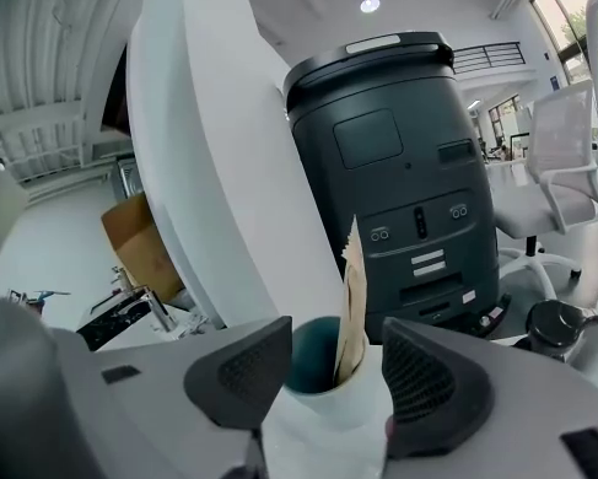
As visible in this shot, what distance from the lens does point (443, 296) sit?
0.458 m

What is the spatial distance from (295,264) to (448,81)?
0.603 meters

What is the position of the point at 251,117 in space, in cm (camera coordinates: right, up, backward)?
(-9.5, 22.0, -30.4)

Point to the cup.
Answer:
[353,402]

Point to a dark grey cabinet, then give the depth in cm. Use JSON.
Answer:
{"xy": [396, 179], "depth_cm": 40.2}

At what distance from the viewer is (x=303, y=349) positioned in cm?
15.6

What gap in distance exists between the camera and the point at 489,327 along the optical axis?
0.414m

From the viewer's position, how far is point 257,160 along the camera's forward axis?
306 mm

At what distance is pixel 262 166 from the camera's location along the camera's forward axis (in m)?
0.315

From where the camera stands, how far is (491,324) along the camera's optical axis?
41.2 centimetres

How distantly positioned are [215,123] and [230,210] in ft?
0.432

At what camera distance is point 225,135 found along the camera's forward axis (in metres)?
0.255

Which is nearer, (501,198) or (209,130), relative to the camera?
(209,130)

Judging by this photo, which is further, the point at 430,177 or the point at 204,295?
the point at 204,295

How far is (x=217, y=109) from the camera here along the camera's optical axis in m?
0.245

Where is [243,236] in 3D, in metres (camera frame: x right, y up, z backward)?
(-0.078, 0.004, -0.265)

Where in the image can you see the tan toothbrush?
[351, 291]

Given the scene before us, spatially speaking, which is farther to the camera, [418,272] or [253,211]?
[418,272]

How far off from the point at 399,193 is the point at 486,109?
20.987 feet

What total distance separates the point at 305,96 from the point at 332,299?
1.688 ft
